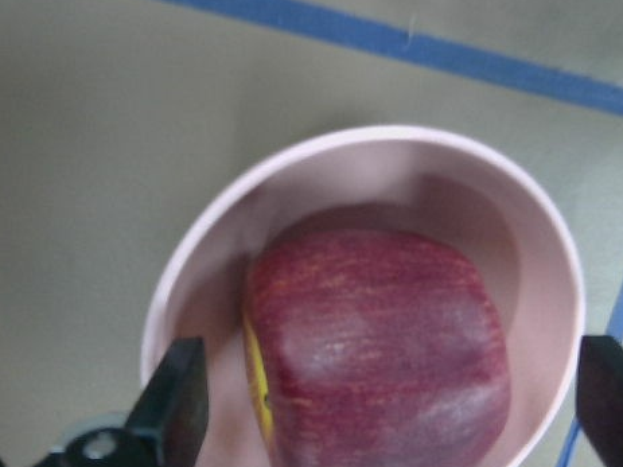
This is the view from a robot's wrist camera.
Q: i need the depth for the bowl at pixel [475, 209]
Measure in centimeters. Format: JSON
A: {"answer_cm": 18.5}
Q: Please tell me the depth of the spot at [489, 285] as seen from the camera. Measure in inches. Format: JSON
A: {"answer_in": 7.8}
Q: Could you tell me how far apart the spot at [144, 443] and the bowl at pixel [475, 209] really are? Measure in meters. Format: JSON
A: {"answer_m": 0.116}
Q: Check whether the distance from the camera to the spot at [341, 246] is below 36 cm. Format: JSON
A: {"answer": true}
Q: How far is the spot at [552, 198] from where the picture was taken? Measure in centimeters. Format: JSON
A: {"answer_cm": 22.4}
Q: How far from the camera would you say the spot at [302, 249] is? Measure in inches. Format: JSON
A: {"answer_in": 6.7}
